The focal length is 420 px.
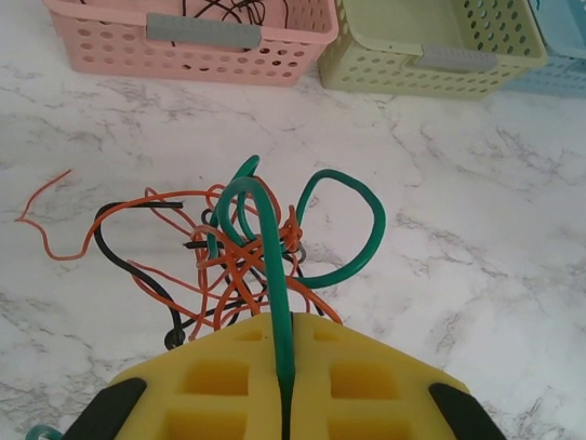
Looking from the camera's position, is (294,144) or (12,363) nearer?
(12,363)

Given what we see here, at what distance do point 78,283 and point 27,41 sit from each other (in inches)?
8.01

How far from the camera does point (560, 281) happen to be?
428 millimetres

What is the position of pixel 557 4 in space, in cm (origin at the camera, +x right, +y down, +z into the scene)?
(36.5, -29.7, 57.4)

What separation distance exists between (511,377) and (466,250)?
116mm

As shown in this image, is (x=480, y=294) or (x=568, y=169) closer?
(x=480, y=294)

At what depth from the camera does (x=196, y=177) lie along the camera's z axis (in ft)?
1.11

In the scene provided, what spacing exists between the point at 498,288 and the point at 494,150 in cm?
15.0

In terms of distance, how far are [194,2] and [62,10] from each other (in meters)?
0.15

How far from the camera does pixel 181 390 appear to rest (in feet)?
0.21

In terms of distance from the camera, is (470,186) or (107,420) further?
(470,186)

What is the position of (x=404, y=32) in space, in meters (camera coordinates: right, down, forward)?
(0.124, -0.208, 0.463)

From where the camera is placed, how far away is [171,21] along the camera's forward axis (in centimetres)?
27.9

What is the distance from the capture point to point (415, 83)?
1.352 ft

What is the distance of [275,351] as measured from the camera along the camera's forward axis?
71mm

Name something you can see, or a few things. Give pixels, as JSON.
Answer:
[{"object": "thin green cable", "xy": [280, 271]}]

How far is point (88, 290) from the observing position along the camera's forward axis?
0.29 m

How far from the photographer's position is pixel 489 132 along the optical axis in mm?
461
